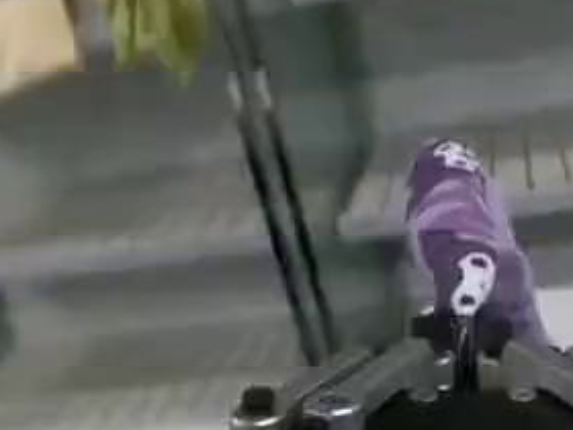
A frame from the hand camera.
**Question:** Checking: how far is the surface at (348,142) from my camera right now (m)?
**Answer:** 1.27 meters.

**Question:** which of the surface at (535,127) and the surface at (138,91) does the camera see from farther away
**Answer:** The surface at (138,91).

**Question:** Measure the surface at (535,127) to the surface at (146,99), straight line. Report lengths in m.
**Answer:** 0.80 meters.

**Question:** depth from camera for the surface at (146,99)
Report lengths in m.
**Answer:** 1.48 meters.

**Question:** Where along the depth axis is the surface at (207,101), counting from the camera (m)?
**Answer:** 1.44 meters.

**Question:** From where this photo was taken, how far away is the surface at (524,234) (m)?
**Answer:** 1.33 meters.

